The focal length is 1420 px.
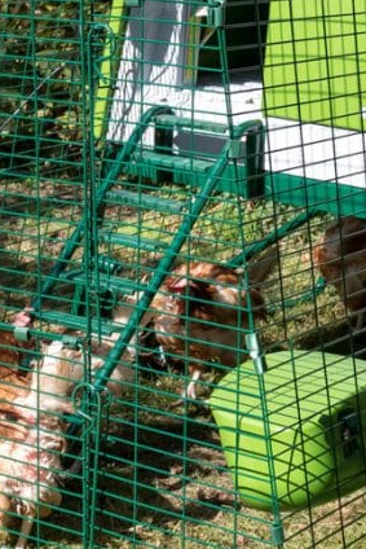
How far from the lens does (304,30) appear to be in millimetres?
4206

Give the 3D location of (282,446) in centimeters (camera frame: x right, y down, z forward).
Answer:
(22, 39, 323)

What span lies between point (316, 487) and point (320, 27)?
5.65 ft

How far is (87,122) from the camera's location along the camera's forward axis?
10.6ft

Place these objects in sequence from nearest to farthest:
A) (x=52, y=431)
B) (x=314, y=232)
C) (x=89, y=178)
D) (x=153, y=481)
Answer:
(x=89, y=178)
(x=52, y=431)
(x=153, y=481)
(x=314, y=232)

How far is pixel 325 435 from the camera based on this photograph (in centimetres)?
323

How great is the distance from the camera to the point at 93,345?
401 cm

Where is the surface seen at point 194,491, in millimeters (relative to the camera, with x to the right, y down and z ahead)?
(38, 684, 4552)

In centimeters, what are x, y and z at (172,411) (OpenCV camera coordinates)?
(-4, 49, 513)

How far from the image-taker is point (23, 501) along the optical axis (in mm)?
3869

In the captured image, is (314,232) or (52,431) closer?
(52,431)

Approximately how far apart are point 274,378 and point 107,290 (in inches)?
26.4

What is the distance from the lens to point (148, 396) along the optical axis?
5076 millimetres

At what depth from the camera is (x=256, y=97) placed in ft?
15.6

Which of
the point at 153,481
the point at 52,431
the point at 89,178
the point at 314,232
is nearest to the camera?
the point at 89,178

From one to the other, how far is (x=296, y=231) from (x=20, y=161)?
2351 mm

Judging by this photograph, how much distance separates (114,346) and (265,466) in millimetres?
723

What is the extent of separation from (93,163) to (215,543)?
1.25m

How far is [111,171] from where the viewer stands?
4.20m

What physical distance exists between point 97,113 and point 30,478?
1.18 metres

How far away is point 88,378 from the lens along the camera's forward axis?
343 cm

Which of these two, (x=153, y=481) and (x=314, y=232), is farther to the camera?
(x=314, y=232)
